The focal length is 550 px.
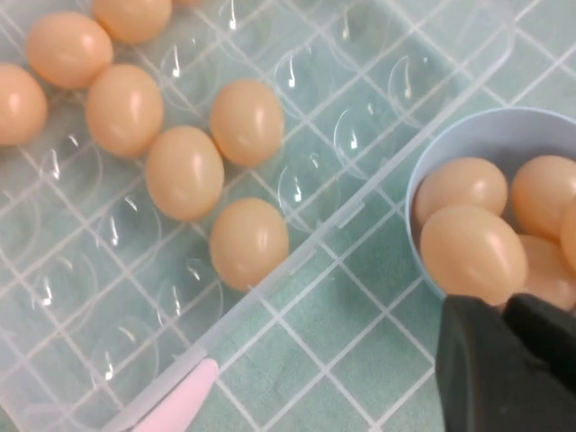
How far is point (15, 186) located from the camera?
335mm

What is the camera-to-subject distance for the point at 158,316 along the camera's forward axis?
0.308 m

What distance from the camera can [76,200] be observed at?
0.332m

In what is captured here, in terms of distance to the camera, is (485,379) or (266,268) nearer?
(485,379)

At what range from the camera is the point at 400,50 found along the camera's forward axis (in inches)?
13.90

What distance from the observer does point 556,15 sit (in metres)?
0.358

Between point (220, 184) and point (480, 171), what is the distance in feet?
0.448

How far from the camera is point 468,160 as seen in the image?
0.935ft

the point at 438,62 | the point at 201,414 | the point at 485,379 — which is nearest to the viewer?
the point at 485,379

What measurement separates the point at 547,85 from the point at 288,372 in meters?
0.236

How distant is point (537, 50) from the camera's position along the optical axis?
13.81 inches

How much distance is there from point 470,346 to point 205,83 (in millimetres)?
294

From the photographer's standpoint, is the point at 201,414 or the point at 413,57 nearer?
the point at 201,414

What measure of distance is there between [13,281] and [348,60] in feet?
0.795

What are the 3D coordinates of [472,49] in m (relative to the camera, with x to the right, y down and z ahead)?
(0.116, -0.109, 0.351)

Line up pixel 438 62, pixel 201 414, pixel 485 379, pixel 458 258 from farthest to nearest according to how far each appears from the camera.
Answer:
pixel 438 62 → pixel 201 414 → pixel 458 258 → pixel 485 379

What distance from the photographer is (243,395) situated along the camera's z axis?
294 mm

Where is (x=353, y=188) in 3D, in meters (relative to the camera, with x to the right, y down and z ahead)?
(0.038, -0.020, 0.324)

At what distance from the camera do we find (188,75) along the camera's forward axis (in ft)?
1.159

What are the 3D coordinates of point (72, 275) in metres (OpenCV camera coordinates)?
(-0.125, 0.031, 0.318)

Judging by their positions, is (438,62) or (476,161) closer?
(476,161)

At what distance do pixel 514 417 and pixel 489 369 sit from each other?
0.015 m

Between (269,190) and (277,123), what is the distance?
0.043 meters
